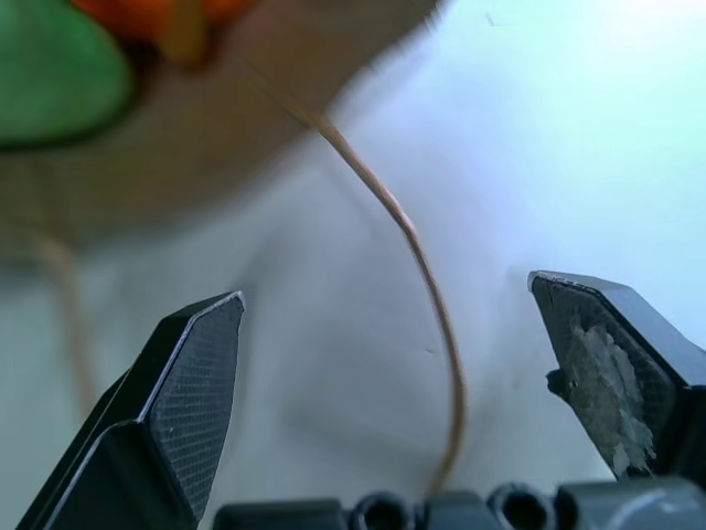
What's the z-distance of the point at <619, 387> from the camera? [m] Approx. 0.070 m.
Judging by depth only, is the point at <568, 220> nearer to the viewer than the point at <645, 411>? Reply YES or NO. NO.
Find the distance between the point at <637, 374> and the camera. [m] Approx. 0.065 m.
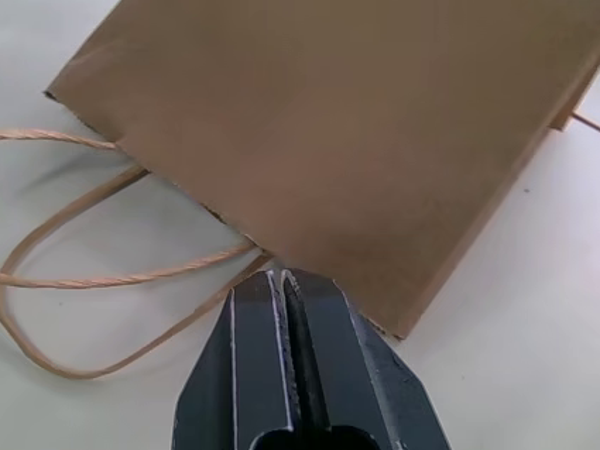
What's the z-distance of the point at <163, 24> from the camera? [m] Approx. 0.248 m.
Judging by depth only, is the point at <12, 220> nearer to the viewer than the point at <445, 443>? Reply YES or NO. NO.
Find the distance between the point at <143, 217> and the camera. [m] Approx. 0.229 m.
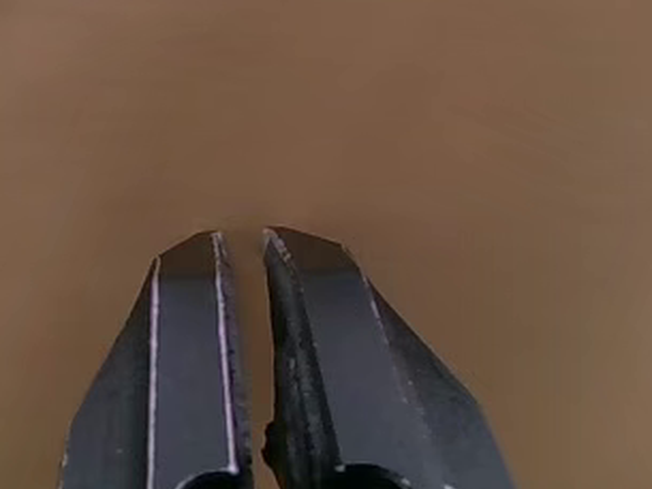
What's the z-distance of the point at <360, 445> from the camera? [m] Approx. 0.067 m.
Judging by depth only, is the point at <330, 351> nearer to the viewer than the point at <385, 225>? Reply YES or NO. YES.
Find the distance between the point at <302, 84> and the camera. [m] Approx. 0.098 m.
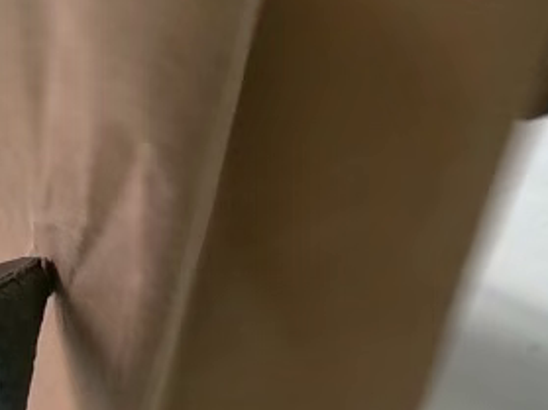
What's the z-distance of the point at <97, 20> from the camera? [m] Approx. 0.079 m.
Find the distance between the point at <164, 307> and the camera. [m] Approx. 0.087 m.
